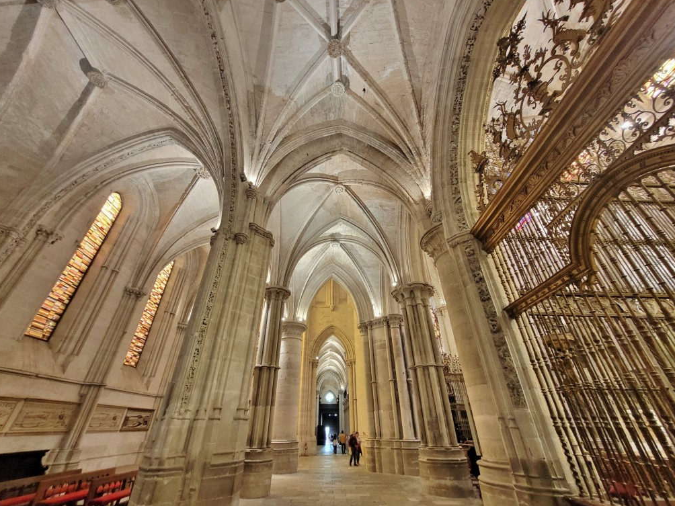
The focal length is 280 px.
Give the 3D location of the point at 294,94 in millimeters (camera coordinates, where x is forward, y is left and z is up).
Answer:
(7808, 1188, 4401)

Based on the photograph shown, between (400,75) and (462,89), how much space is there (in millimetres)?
2666

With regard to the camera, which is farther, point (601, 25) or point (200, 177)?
point (200, 177)

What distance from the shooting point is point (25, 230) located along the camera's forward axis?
7842 mm

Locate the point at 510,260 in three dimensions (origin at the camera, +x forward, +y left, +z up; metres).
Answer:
(4.45, -2.72, -0.12)

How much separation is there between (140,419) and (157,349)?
278 cm

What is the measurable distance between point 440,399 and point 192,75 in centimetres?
1091

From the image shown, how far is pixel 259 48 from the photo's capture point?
7.30 metres

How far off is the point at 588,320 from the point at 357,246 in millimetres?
10821

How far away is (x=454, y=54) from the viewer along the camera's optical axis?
559 cm

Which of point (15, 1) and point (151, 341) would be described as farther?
point (151, 341)

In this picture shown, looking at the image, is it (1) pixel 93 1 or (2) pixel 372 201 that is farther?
(2) pixel 372 201

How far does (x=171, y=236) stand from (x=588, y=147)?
13.6 meters

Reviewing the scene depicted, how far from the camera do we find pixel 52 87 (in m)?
7.41

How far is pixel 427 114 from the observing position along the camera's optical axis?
24.1ft

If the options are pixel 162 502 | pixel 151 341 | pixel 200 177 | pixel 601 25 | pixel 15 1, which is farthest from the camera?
pixel 151 341

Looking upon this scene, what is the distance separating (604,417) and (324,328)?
16521mm

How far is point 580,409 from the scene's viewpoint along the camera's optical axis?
10.2ft

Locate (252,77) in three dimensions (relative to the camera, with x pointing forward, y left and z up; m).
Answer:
(7.57, 2.29, 4.72)

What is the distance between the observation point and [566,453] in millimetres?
3432

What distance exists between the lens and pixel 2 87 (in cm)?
680

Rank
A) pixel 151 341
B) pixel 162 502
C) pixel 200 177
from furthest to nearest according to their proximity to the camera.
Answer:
pixel 151 341
pixel 200 177
pixel 162 502

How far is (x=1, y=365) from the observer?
23.2 ft
